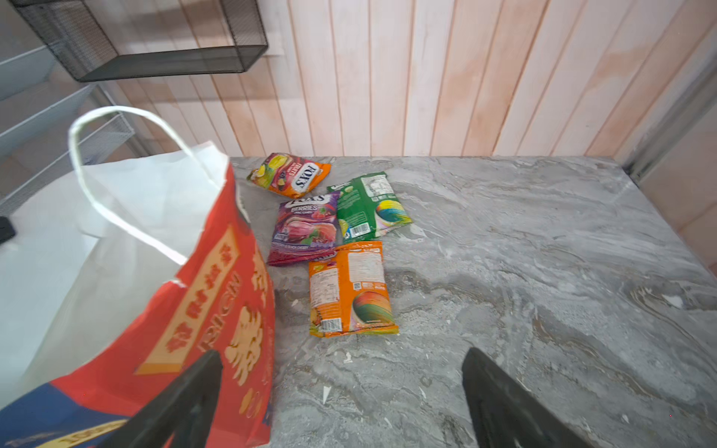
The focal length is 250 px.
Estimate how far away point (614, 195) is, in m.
0.475
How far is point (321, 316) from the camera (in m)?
0.364
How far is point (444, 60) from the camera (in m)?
0.469
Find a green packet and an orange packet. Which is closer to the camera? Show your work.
Green packet: pixel (369, 212), depth ~ 48.3 cm
Orange packet: pixel (347, 282), depth ~ 39.3 cm
Comparison: 39.3 < 48.3
Closer to the camera: orange packet
